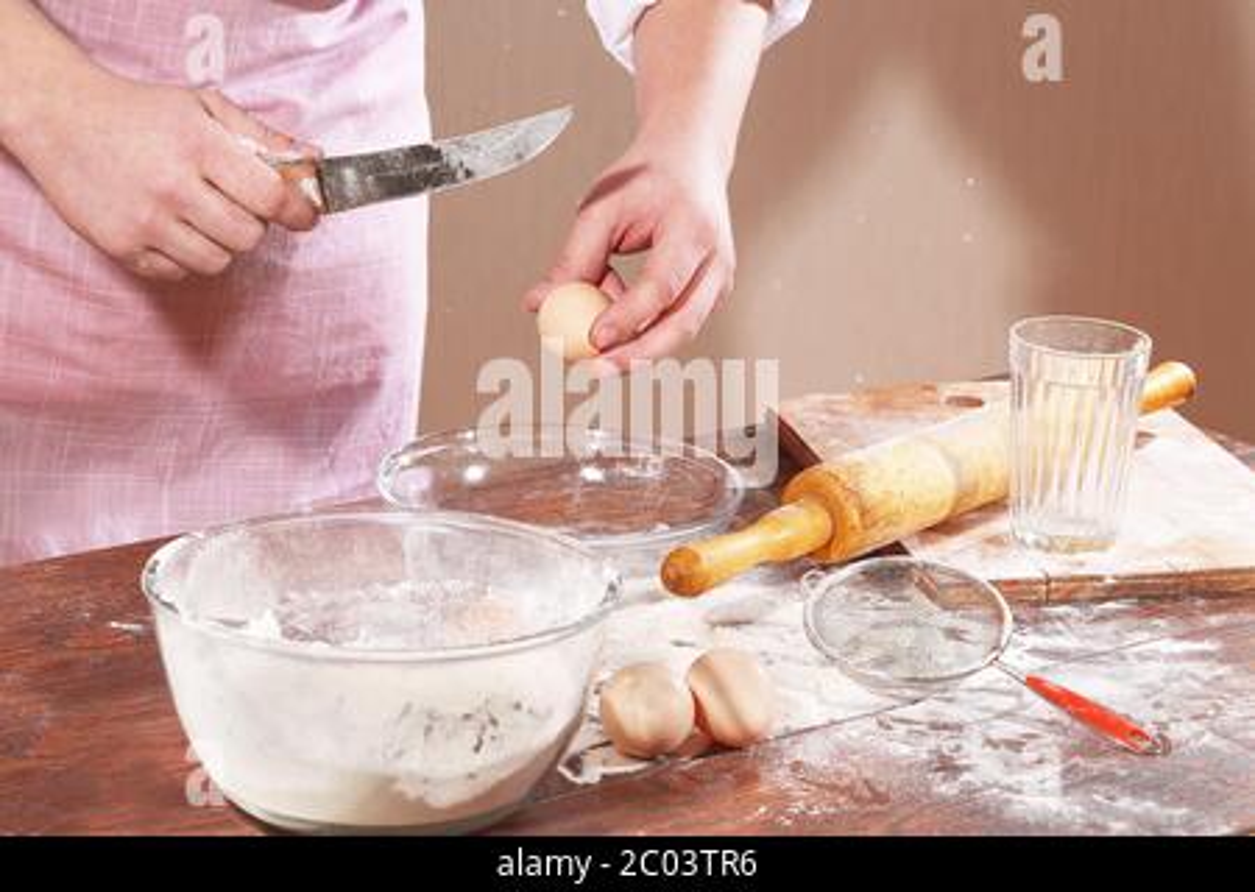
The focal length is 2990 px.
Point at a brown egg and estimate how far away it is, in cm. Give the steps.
Location: (732, 698)
Edges: (712, 650), (754, 742)
Apparent span = sqrt((754 - 712)^2 + (742 - 650)^2) = 101 px
Physical span: about 5.0 cm
Distance from the camera = focal length * physical span / apparent span = 2990 * 5.0 / 101 = 148.0 cm
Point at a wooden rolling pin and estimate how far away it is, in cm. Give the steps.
Location: (885, 491)
Edges: (662, 575), (1192, 374)
Apparent span = sqrt((1192 - 662)^2 + (575 - 374)^2) = 567 px
Physical span: about 32.2 cm
Distance from the camera = focal length * physical span / apparent span = 2990 * 32.2 / 567 = 169.8 cm
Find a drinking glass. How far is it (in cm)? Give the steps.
Location: (1072, 427)
Edges: (1063, 550), (1083, 319)
Apparent span = sqrt((1083 - 1063)^2 + (550 - 319)^2) = 232 px
Physical span: about 13.5 cm
Distance from the camera = focal length * physical span / apparent span = 2990 * 13.5 / 232 = 174.0 cm
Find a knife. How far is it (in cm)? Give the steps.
Location: (419, 163)
Edges: (285, 179), (564, 129)
Apparent span = sqrt((564 - 285)^2 + (179 - 129)^2) = 283 px
Physical span: about 16.9 cm
Distance from the camera = focal length * physical span / apparent span = 2990 * 16.9 / 283 = 178.6 cm
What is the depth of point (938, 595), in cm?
165.0
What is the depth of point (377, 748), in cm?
137.2
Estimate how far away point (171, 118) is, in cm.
182.1
